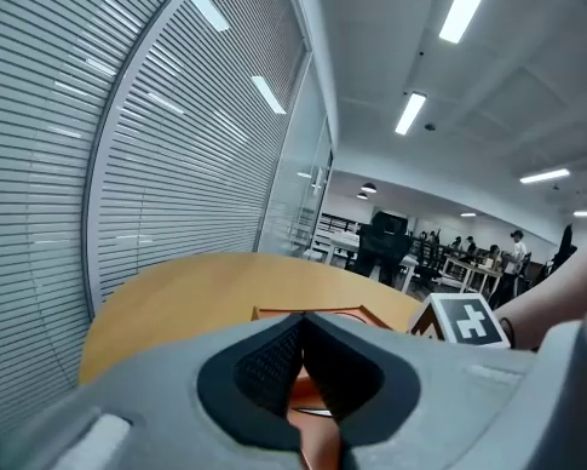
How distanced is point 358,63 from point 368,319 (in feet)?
11.738

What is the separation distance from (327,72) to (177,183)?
2.236m

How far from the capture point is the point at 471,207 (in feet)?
11.127

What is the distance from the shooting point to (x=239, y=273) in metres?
0.632

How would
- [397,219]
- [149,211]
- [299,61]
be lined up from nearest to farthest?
1. [149,211]
2. [299,61]
3. [397,219]

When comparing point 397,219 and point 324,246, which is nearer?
point 397,219

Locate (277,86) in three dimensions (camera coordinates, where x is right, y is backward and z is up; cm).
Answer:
(-11.7, -97.9, 96.2)

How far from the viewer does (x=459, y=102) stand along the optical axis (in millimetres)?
2077

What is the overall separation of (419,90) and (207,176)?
149.84 inches

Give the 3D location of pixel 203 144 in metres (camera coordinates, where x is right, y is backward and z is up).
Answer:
(-0.373, -0.664, 0.365)

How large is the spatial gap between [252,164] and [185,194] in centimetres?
49.7

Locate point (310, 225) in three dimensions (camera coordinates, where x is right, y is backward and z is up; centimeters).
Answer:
(34.4, -370.2, 18.5)

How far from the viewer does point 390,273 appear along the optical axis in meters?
1.673

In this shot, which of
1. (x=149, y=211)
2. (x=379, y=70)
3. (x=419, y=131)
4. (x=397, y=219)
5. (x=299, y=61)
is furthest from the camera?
(x=419, y=131)

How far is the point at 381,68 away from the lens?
6.912 ft

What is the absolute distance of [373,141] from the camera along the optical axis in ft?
12.756

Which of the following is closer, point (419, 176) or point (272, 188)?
point (272, 188)

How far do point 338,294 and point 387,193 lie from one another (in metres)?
4.653

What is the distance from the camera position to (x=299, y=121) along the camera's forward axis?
1.482m

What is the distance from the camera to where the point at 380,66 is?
2.062 metres

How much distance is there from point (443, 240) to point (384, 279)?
412.6cm

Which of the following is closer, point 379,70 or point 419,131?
point 379,70

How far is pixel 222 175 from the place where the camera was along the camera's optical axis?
0.836m
